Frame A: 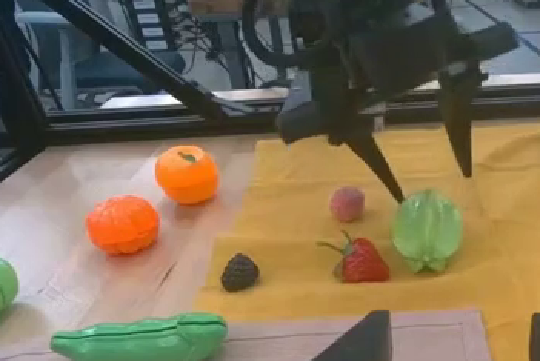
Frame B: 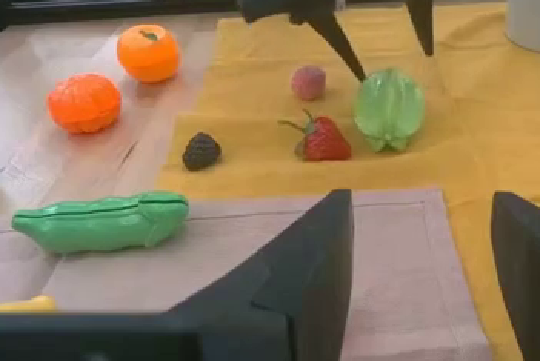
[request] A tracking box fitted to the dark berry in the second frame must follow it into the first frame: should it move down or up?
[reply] down
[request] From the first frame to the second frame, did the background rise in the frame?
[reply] yes
